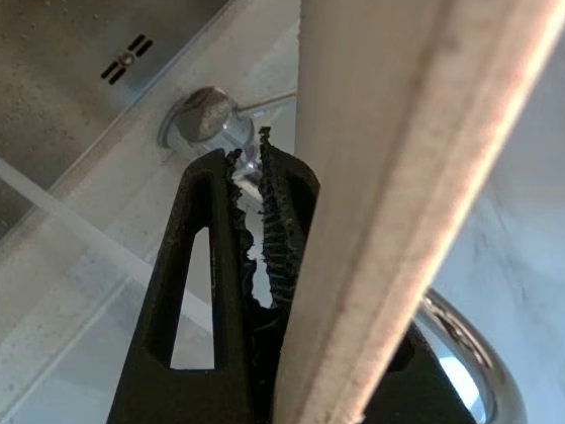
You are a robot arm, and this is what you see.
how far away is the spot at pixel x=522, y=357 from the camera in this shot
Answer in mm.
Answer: 528
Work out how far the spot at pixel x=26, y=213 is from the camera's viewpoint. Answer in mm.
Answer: 445
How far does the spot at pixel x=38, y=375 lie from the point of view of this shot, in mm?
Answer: 497
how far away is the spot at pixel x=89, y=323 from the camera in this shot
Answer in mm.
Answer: 512
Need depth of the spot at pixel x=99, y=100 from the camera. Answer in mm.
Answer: 474
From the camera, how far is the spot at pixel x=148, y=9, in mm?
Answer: 500
